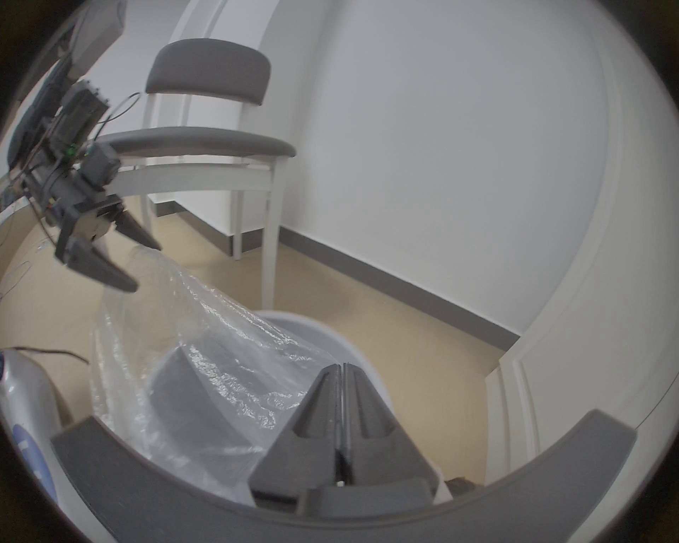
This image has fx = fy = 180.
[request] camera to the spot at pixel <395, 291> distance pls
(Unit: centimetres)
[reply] 72.1 centimeters
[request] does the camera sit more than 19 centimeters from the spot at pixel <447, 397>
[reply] yes
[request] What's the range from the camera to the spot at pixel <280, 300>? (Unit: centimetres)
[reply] 57.6 centimeters
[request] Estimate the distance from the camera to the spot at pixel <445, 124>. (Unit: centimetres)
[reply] 43.7 centimeters
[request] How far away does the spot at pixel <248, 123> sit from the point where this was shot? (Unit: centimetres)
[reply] 46.4 centimeters
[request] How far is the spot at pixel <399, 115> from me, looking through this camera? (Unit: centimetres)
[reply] 48.7 centimeters
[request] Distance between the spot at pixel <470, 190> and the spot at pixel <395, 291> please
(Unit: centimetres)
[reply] 46.1 centimeters
